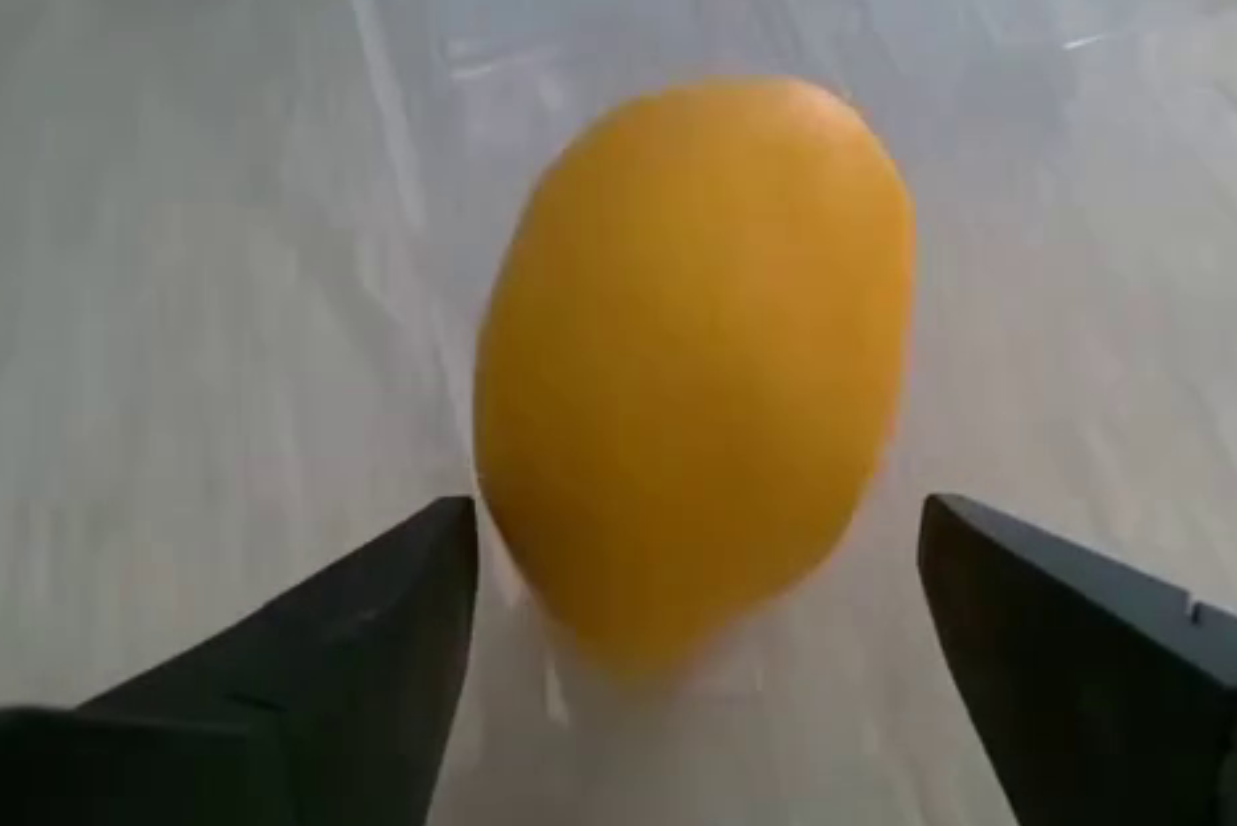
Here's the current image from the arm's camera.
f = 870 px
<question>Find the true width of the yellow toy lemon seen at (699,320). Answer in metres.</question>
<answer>0.052 metres.</answer>
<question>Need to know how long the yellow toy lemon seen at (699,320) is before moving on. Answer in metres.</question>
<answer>0.074 metres.</answer>
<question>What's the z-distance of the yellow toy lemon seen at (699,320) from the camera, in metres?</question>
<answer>0.092 metres.</answer>
